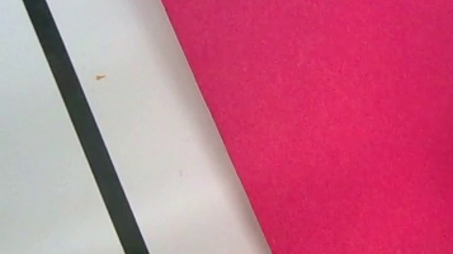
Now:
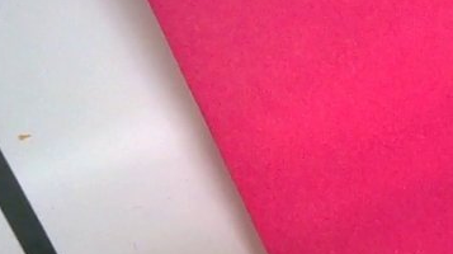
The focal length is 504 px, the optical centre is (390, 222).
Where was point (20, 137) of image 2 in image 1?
[97, 77]
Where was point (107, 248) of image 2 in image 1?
[156, 171]
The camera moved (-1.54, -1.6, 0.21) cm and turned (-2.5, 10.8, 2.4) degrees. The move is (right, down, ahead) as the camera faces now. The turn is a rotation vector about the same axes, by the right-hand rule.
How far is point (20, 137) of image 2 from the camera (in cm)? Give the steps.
Same point in image 1: (97, 77)
Lens distortion: too large to triangulate
Depth ≈ 8.1 cm
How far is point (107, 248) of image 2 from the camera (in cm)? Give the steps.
Same point in image 1: (156, 171)
Lens distortion: small
Without the rotation = (156, 171) rotated by (2.5, -10.8, -2.4) degrees = (23, 155)
Disparity in y = 155 - 248 = -93 px
Pixels from centre = 155 - 222 = -67 px
Depth = (focal length × move down - pixels from centre × move ahead) / disparity = (504 × (-1.6) - (-67) × 0.21) / (-93) = (-806.4 - (-14.07)) / (-93) = -792.33 / (-93) = 8.5 cm
